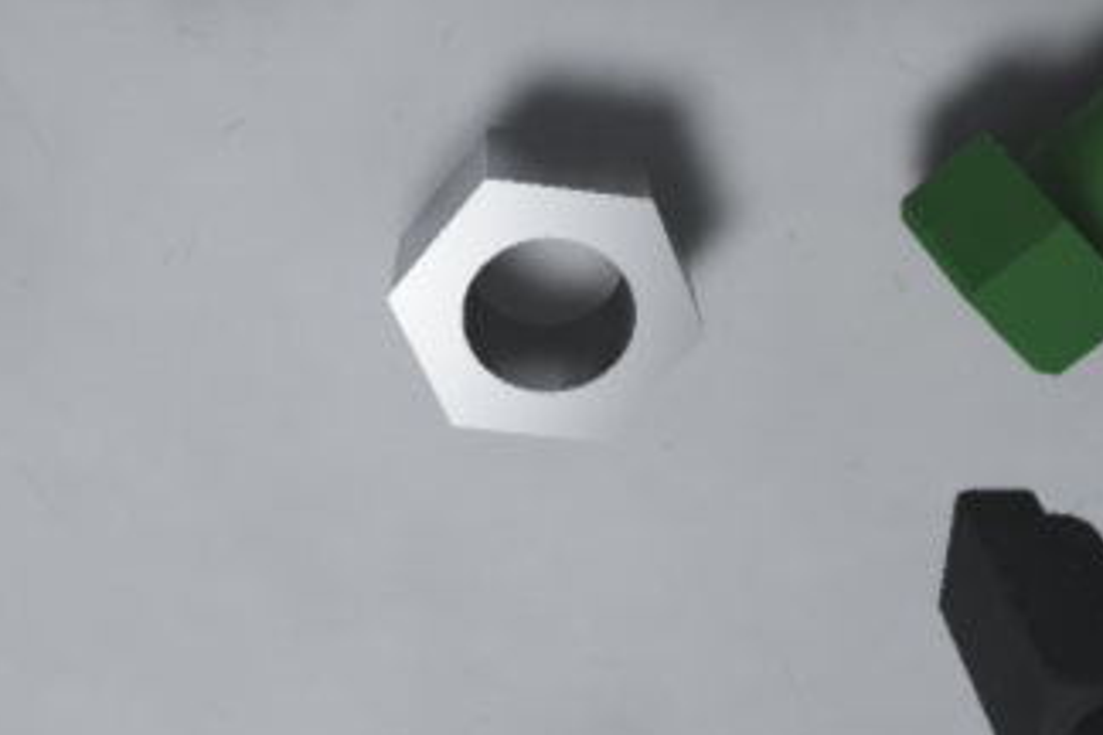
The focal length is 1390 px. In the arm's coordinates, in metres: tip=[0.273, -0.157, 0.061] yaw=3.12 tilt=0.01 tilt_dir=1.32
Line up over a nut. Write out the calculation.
Nut: at (539, 358)
Going straight down, the gripper lands at: (442, 177)
Gap right in the image ≈ 0.015 m
Gap up in the image ≈ -0.025 m
Image right, in the arm's axes = (cos(yaw), sin(yaw)) = (cos(3.12), sin(3.12)) = (-1.000, 0.022)
Image up, in the arm's axes = (-sin(yaw), cos(yaw)) = (-0.022, -1.000)
Move = gap right × image right + gap up × image up = 0.015 × (-1.000, 0.022) + (-0.025) × (-0.022, -1.000) = (-0.014, 0.025) m
Target = tip + move = (0.273, -0.157) + (-0.014, 0.025) = (0.259, -0.132) m
Distance to move = √((-0.014)² + 0.025²) = 0.029 m
Already lined up (within 0.02 m)? 0.029 ≥ 0.02, so no
